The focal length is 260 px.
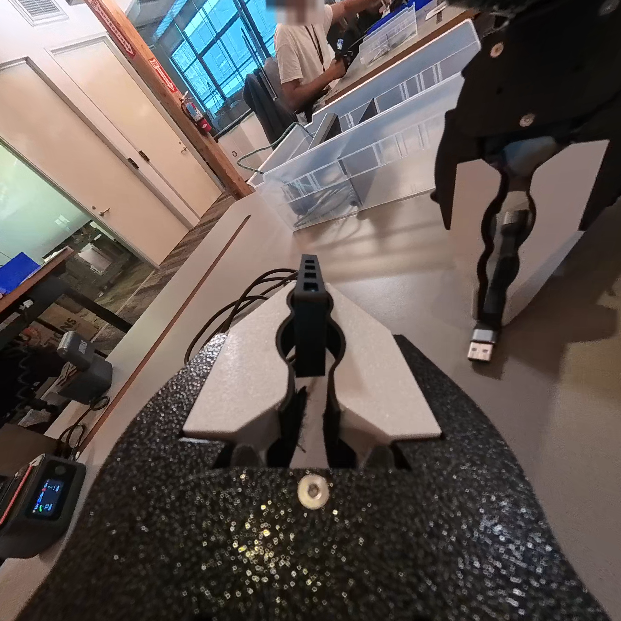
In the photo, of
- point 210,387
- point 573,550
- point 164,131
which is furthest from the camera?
point 164,131

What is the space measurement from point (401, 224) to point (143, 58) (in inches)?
150.19

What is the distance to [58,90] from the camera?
3.09 m

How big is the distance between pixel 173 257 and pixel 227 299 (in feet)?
12.88

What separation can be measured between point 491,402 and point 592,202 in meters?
0.11

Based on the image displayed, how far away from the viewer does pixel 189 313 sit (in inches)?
17.59

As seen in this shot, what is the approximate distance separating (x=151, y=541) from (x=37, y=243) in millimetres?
4164

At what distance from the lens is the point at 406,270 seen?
0.25 meters

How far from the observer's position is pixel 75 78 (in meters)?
3.25

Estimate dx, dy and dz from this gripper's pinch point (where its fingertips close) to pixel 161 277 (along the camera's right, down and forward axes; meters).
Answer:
(-1.988, -0.430, 3.318)

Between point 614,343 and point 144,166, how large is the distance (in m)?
4.99

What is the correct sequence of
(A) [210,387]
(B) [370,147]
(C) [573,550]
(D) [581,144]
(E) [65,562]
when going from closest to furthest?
(E) [65,562], (A) [210,387], (C) [573,550], (D) [581,144], (B) [370,147]

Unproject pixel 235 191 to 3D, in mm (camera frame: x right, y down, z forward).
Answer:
(-1020, -1630, 3564)

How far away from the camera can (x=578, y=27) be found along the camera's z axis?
118mm

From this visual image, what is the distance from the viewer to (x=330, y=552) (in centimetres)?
4.2

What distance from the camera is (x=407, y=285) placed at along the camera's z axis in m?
0.24

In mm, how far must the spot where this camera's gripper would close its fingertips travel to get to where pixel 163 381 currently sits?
300

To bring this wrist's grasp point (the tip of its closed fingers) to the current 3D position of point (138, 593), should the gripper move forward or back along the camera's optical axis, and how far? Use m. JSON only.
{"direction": "back", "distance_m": 0.114}

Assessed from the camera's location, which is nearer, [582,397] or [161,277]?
[582,397]

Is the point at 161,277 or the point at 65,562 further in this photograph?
the point at 161,277

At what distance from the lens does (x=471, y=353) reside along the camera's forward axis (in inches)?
6.55

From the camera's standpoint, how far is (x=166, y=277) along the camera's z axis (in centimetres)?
333.0

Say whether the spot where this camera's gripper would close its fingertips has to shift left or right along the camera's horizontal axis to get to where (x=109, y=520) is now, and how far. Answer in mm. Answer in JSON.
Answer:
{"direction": "left", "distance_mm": 38}

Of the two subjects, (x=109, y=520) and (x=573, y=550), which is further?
(x=573, y=550)

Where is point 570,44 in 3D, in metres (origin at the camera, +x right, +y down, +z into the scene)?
(0.120, -0.123, 0.121)

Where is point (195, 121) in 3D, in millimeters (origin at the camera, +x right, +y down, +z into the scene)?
(-1322, -2184, 3005)

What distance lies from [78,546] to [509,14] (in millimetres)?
240
